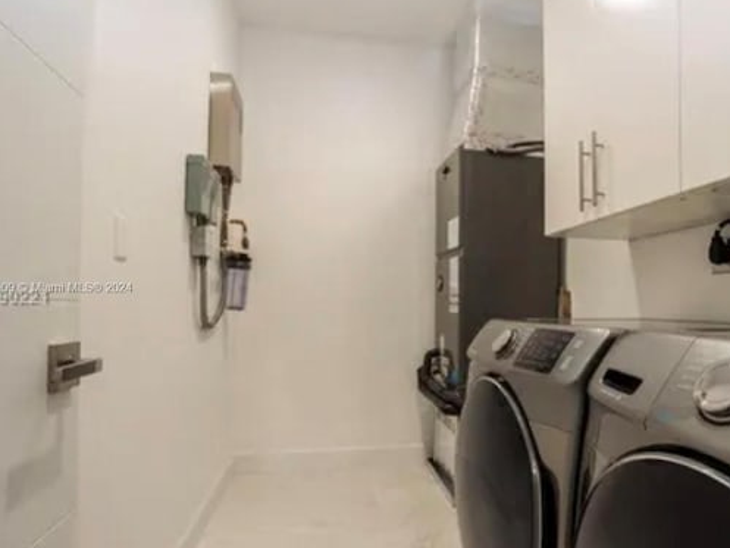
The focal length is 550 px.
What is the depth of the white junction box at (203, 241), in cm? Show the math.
Endpoints: (205, 224), (205, 258)
Physical size ≈ 13.1 cm
Apparent size = 258 − 224 = 34 px
Distance = focal length × physical size ÷ apparent size = 550 × 13.1 ÷ 34 = 211.9 cm
